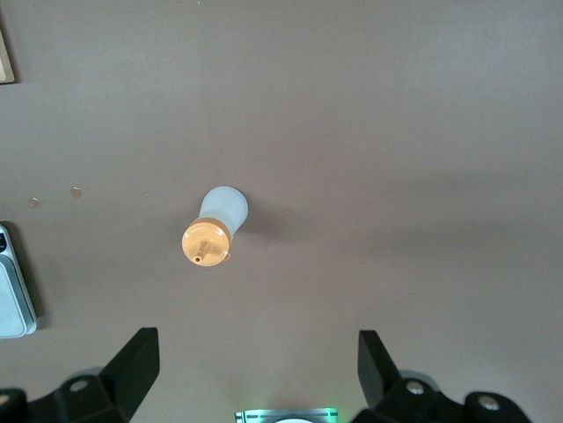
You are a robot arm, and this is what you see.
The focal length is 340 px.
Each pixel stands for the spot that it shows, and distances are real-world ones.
distance from the spot at pixel column 537, row 364 to the spot at pixel column 435, row 44 is roughly 57.1 cm
Seen from the camera, of the bottle at column 217, row 227 and the spot at pixel column 128, row 118 the further one is the spot at pixel column 128, row 118.
The camera sees the spot at pixel column 537, row 364 at a depth of 59.8 cm.
Along the camera's viewing axis, the spot at pixel column 369, row 308 is 57.4 cm out.
The direct distance between the spot at pixel column 128, row 118 and the bottle at column 217, row 227 works out to 25.2 cm.
